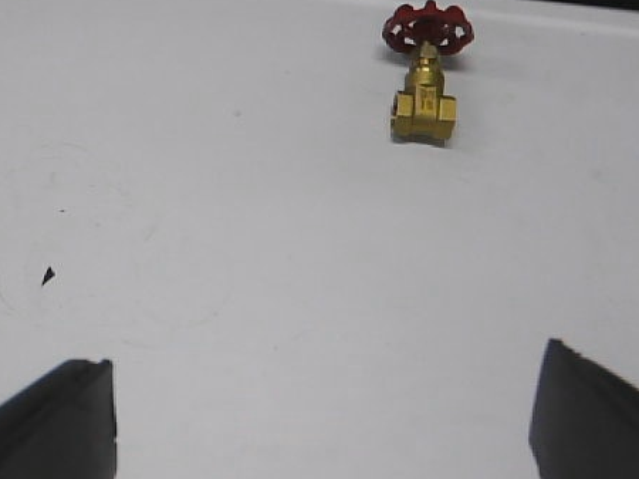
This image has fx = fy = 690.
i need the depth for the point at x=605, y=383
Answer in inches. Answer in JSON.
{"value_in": 3.8}
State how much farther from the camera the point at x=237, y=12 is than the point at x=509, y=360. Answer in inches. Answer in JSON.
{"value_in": 3.5}
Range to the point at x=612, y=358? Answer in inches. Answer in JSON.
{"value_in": 13.8}
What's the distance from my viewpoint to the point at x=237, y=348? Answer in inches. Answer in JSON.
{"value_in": 13.3}
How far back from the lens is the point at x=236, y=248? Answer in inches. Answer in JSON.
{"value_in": 14.2}
